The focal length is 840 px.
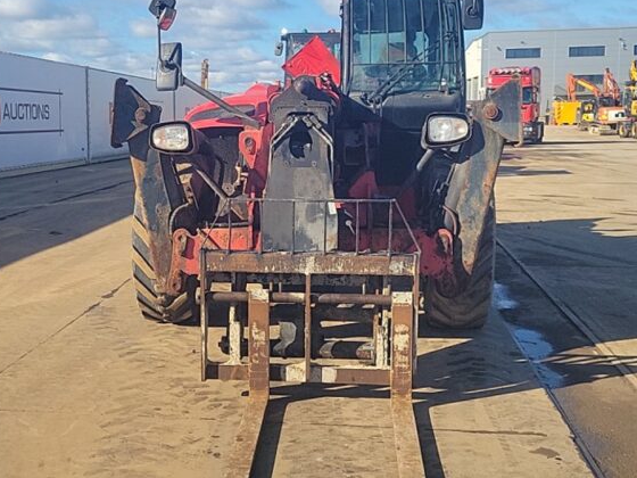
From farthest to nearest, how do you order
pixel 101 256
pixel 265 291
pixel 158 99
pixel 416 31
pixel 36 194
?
pixel 158 99
pixel 36 194
pixel 101 256
pixel 416 31
pixel 265 291

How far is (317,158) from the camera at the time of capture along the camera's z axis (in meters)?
5.16

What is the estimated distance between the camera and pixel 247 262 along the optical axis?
4709 millimetres

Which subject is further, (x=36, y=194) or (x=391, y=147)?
(x=36, y=194)

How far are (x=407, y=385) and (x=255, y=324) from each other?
920 mm

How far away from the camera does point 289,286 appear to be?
5.12m

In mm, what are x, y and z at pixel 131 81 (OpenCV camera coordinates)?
(-7086, -5971, 31395)

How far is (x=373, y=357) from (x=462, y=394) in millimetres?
661

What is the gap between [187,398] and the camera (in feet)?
16.5

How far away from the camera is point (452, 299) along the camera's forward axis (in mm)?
6269

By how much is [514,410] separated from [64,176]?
60.2 feet

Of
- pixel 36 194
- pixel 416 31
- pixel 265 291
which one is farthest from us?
pixel 36 194

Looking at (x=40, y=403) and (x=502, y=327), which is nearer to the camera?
(x=40, y=403)

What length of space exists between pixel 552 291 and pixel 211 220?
3743 mm

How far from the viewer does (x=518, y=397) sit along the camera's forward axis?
521cm

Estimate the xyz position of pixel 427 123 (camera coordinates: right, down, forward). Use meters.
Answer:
(0.68, -0.73, 5.33)

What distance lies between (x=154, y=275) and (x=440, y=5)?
4090mm

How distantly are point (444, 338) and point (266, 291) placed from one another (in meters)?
2.12

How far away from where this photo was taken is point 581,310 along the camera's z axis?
24.6 feet

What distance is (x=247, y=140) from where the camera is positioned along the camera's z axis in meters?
6.02

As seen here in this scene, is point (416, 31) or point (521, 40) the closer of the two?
point (416, 31)

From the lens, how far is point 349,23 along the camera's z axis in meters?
8.30

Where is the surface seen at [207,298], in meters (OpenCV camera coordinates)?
(-0.64, 0.34, 4.79)
